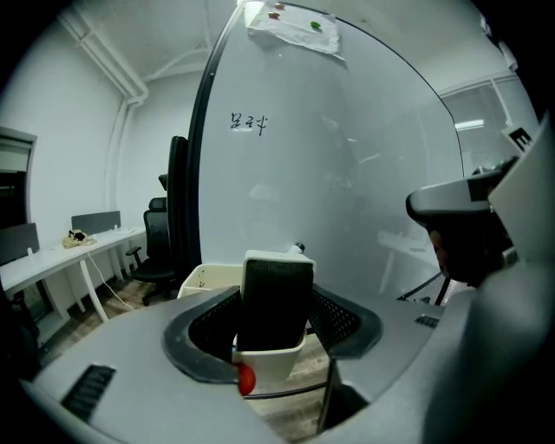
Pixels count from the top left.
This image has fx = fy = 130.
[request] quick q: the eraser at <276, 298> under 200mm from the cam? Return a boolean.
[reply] True
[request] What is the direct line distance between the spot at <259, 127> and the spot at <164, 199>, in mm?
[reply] 1780
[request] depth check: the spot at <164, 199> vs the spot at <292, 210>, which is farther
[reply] spot at <164, 199>
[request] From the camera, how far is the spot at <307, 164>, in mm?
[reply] 166
